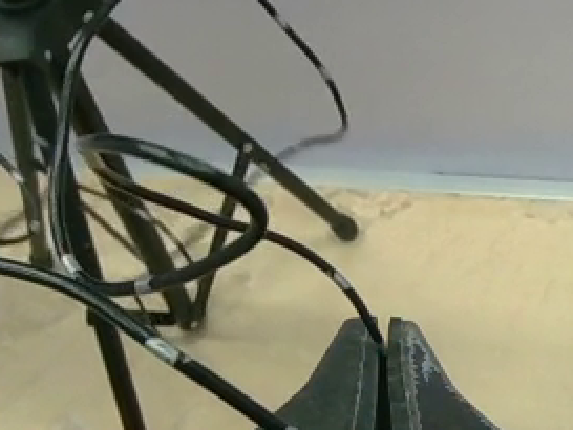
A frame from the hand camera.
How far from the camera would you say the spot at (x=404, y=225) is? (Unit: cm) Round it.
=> 67 cm
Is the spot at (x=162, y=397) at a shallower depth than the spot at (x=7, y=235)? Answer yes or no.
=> yes
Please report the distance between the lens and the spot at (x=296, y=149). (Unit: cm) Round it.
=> 74 cm
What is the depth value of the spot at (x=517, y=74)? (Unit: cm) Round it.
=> 62 cm
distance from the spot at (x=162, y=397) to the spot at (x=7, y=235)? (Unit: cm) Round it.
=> 23 cm
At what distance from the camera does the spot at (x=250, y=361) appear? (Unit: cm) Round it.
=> 61 cm
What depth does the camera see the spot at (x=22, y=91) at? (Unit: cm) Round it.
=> 42 cm
